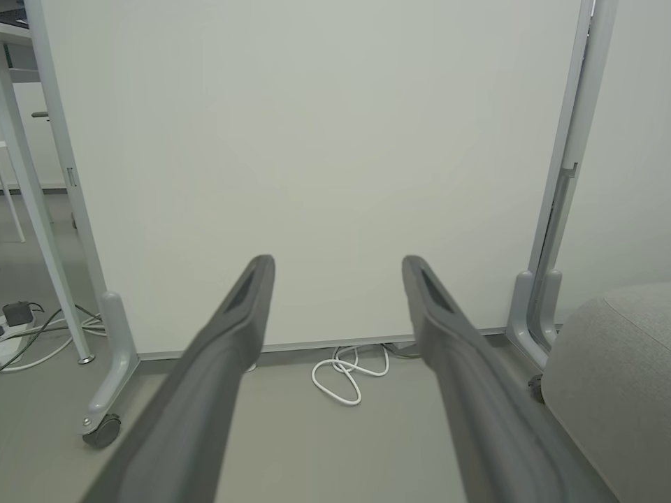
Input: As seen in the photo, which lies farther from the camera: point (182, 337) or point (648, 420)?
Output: Point (182, 337)
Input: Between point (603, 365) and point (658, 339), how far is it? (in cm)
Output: Approximately 8.2 centimetres
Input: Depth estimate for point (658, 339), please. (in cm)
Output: Approximately 41.7 centimetres
